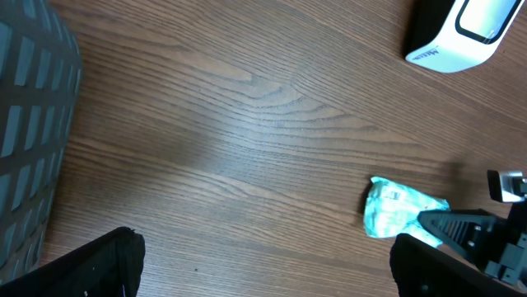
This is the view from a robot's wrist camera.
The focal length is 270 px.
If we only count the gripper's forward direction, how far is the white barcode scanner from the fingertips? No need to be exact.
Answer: 0.26m
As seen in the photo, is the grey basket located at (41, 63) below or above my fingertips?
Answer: Above
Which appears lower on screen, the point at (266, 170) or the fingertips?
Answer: The fingertips
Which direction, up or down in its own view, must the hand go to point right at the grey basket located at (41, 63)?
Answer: Up
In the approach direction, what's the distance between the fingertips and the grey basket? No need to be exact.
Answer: 0.09m
